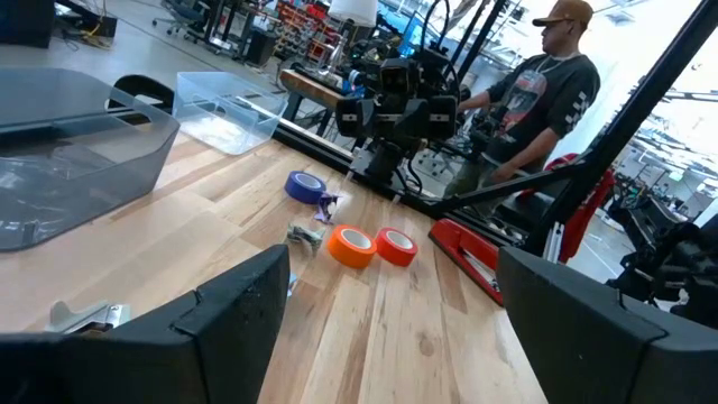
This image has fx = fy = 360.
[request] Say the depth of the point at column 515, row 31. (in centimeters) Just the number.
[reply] 356
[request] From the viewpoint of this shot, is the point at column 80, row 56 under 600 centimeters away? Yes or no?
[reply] Yes
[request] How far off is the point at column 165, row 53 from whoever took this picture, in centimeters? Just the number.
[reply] 417
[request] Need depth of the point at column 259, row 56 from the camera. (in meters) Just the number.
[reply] 4.47
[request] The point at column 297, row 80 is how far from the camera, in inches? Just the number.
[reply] 62
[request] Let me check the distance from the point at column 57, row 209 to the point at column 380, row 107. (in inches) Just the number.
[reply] 17
